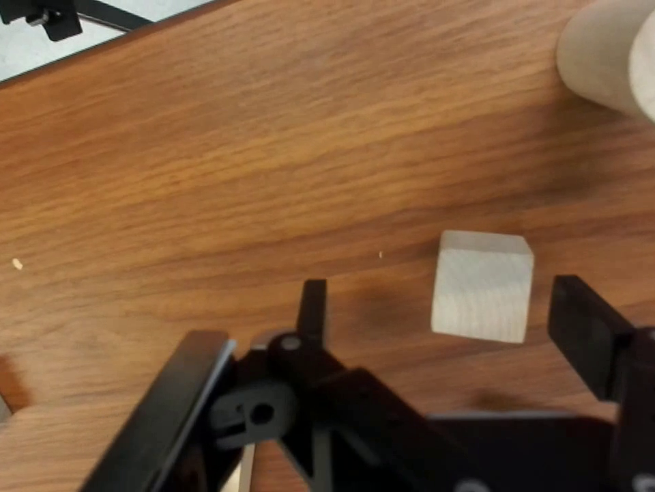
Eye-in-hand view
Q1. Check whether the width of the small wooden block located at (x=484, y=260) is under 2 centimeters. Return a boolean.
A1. False

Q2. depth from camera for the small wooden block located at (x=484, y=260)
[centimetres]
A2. Around 16.1 centimeters

